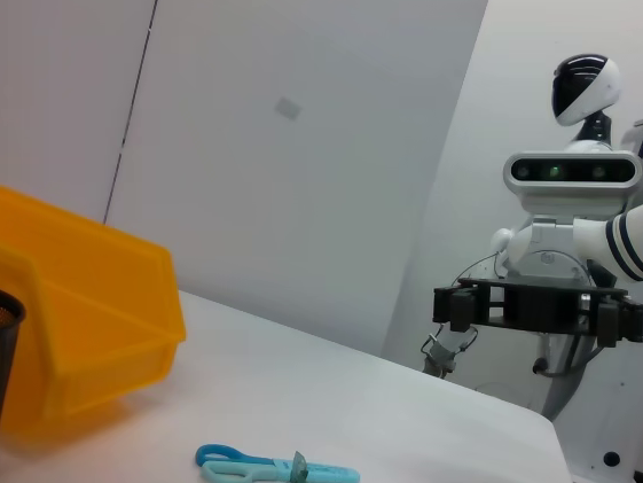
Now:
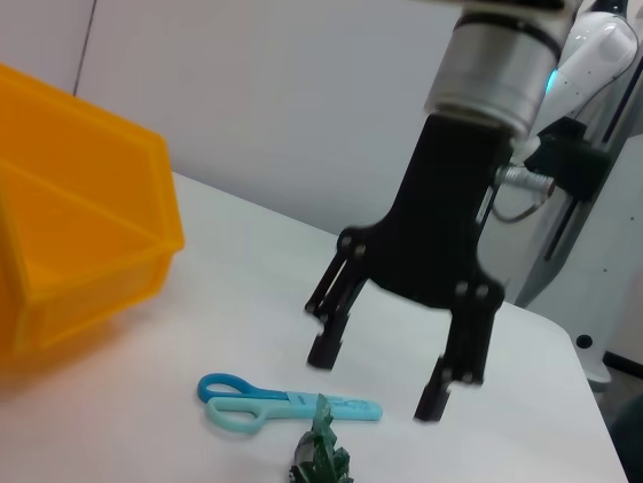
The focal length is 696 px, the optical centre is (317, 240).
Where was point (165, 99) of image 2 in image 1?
[179, 231]
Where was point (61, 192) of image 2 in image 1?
[86, 299]
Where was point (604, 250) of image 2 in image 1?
[619, 364]
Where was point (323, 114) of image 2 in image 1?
[317, 235]
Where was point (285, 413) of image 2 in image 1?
[271, 475]
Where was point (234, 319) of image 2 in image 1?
[232, 406]
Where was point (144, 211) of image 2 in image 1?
[153, 310]
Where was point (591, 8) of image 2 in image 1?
[577, 137]
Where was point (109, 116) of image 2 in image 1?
[125, 236]
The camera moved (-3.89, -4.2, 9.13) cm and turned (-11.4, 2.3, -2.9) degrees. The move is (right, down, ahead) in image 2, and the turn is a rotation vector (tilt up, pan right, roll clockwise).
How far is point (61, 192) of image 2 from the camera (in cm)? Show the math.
Same point in image 1: (86, 299)
Lens distortion: small
Corrected for the turn = (86, 299) rotated by (11.4, -2.3, 2.9) degrees = (54, 147)
Disparity in y = 147 − 192 = -45 px
Pixels from centre = 147 − 240 = -93 px
Depth = (focal length × move down − pixels from centre × move ahead) ÷ disparity = (696 × (-4.2) − (-93) × 9.13) ÷ (-45) = (-2923.2 − (-849.09)) ÷ (-45) = -2074.11 ÷ (-45) = 46.1 cm
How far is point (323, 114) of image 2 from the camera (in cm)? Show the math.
Same point in image 1: (317, 235)
Lens distortion: small
Corrected for the turn = (317, 235) rotated by (11.4, -2.3, 2.9) degrees = (292, 94)
Disparity in x = 292 − 323 = -31 px
Pixels from centre = 292 − 317 = -25 px
Depth = (focal length × move right − pixels from centre × move ahead) ÷ disparity = (696 × (-3.89) − (-25) × 9.13) ÷ (-31) = (-2707.44 − (-228.25)) ÷ (-31) = -2479.19 ÷ (-31) = 80.0 cm
